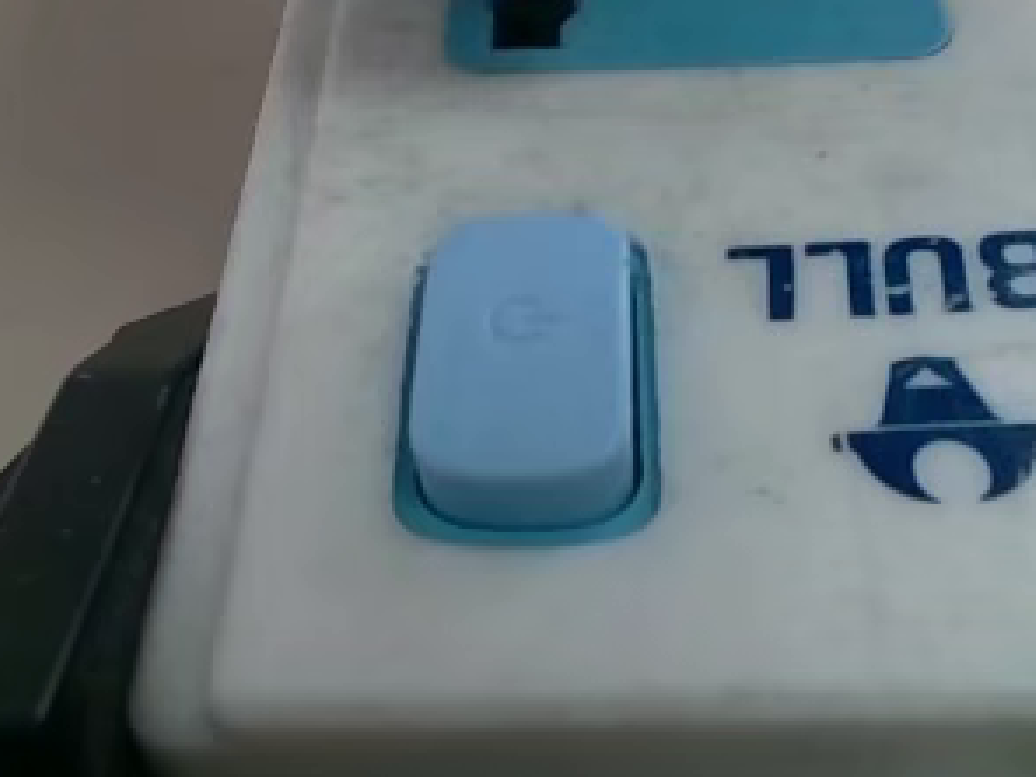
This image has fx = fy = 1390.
Question: Estimate the blue switch at (530, 432)'s real width, not how big it looks in the image.
Answer: 1.2 cm

Question: Can you estimate how far the blue switch at (530, 432) is from the long white power strip at (981, 628)?
Answer: 2.2 cm

